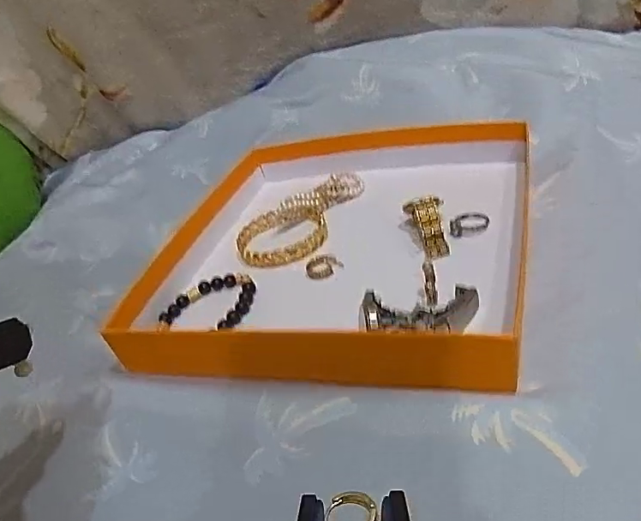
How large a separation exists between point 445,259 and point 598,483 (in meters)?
0.15

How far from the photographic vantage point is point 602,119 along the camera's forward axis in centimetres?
34.3

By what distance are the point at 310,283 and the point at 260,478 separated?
0.13 meters

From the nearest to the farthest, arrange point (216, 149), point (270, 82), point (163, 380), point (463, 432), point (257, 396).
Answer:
1. point (463, 432)
2. point (257, 396)
3. point (163, 380)
4. point (216, 149)
5. point (270, 82)

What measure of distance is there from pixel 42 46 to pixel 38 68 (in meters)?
0.03

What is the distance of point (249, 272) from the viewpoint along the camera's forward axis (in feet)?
1.06

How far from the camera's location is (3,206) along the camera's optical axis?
557 millimetres

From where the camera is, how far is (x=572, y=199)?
290 mm

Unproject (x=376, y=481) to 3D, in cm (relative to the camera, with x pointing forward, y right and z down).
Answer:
(17.8, 2.0, 7.9)

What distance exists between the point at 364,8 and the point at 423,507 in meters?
0.47

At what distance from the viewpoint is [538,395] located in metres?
0.19

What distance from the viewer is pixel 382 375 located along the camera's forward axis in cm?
21.0

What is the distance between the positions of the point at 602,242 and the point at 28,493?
32.4 cm

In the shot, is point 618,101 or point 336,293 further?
point 618,101

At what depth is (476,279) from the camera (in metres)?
0.26

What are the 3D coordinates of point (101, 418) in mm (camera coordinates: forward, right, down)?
(252, -116, 77)

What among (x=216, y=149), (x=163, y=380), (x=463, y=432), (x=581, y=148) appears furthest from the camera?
(x=216, y=149)

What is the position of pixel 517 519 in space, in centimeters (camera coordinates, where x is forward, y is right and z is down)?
(15.0, 6.5, 8.2)

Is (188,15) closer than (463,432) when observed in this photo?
No

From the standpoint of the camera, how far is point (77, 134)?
23.91 inches

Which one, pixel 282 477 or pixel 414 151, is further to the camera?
pixel 414 151

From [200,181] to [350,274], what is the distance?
214 mm

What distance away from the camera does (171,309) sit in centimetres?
30.4
